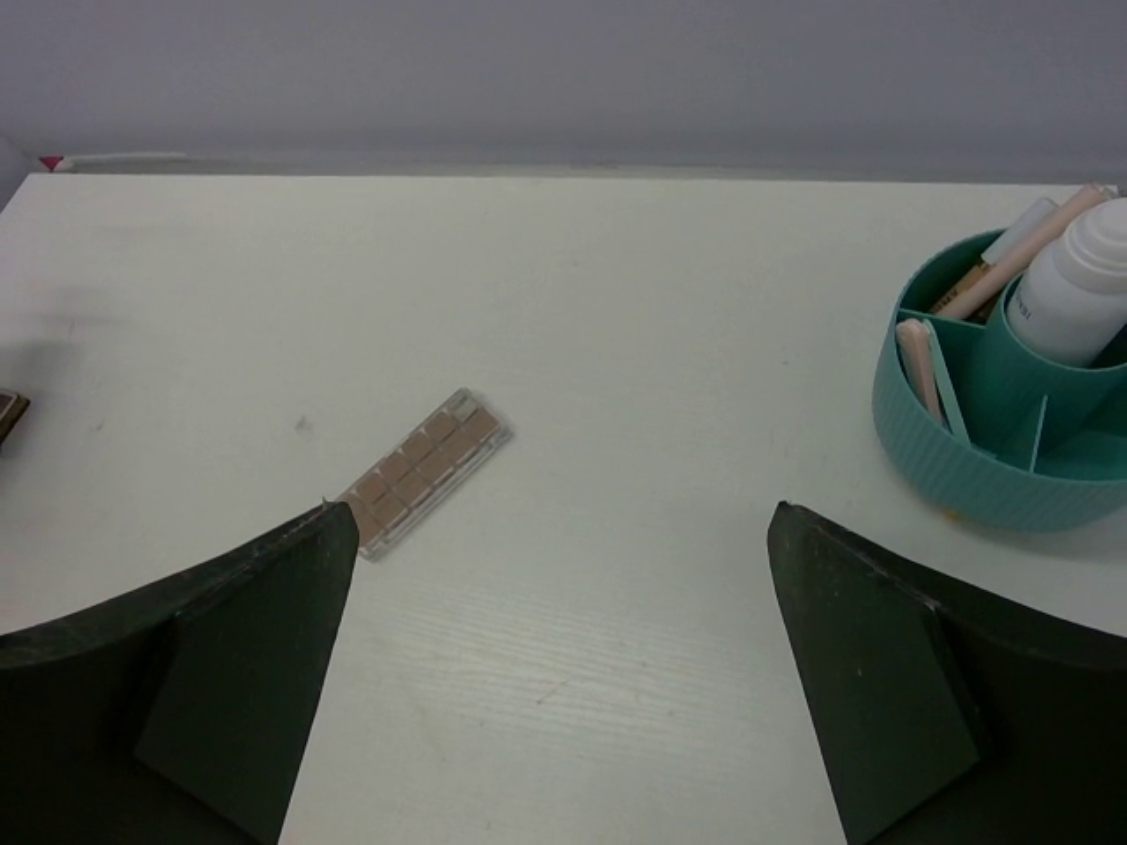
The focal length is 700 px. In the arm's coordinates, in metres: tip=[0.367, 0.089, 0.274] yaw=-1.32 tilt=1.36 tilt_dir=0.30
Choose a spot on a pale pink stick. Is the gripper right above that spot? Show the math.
Pale pink stick: at (1004, 264)
Going straight down, the gripper lands at: (663, 689)
Error right in the image ≈ 0.195 m
Error up in the image ≈ 0.186 m
Image right, in the arm's axes = (cos(yaw), sin(yaw)) = (cos(-1.32), sin(-1.32)) = (0.248, -0.969)
Image up, in the arm's axes = (-sin(yaw), cos(yaw)) = (0.969, 0.248)
Move = error right × image right + error up × image up = 0.195 × (0.248, -0.969) + 0.186 × (0.969, 0.248) = (0.229, -0.143) m
Target = tip + move = (0.367, 0.089) + (0.229, -0.143) = (0.596, -0.054) m
Distance to move = √(0.229² + (-0.143)²) = 0.270 m
Lined up (within 0.02 m)? 0.270 ≥ 0.02, so no
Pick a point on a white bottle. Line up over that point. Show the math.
White bottle: at (1066, 308)
Going straight down, the gripper lands at: (663, 689)
Error right in the image ≈ 0.189 m
Error up in the image ≈ 0.126 m
Image right, in the arm's axes = (cos(yaw), sin(yaw)) = (cos(-1.32), sin(-1.32)) = (0.248, -0.969)
Image up, in the arm's axes = (-sin(yaw), cos(yaw)) = (0.969, 0.248)
Move = error right × image right + error up × image up = 0.189 × (0.248, -0.969) + 0.126 × (0.969, 0.248) = (0.169, -0.152) m
Target = tip + move = (0.367, 0.089) + (0.169, -0.152) = (0.536, -0.063) m
Distance to move = √(0.169² + (-0.152)²) = 0.227 m
Lined up already (within 0.02 m)? 0.227 ≥ 0.02, so no
